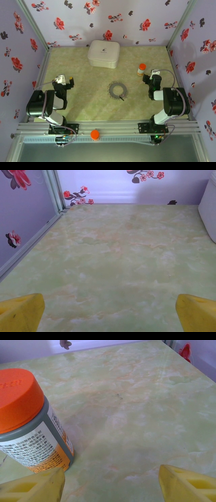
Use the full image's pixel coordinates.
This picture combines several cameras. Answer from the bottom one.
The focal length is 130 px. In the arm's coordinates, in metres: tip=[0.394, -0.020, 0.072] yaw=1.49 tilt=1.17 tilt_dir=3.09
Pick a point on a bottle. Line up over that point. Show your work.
Bottle: pixel (28, 424)
Spot straight below the gripper: (114, 494)
Gap right in the picture: about -0.054 m
Gap up in the picture: about 0.024 m
Picture right, in the arm's axes = (cos(yaw), sin(yaw)) = (cos(1.49), sin(1.49)) = (0.081, 0.997)
Picture up, in the arm's axes = (-sin(yaw), cos(yaw)) = (-0.997, 0.081)
Move = gap right * picture right + gap up * picture up = -0.054 * (0.081, 0.997) + 0.024 * (-0.997, 0.081) = (-0.028, -0.052) m
Target = tip + move = (0.394, -0.020) + (-0.028, -0.052) = (0.366, -0.072) m
Distance to move = sqrt((-0.028)^2 + (-0.052)^2) = 0.059 m
Lined up already (within 0.02 m)? 0.059 >= 0.02, so no
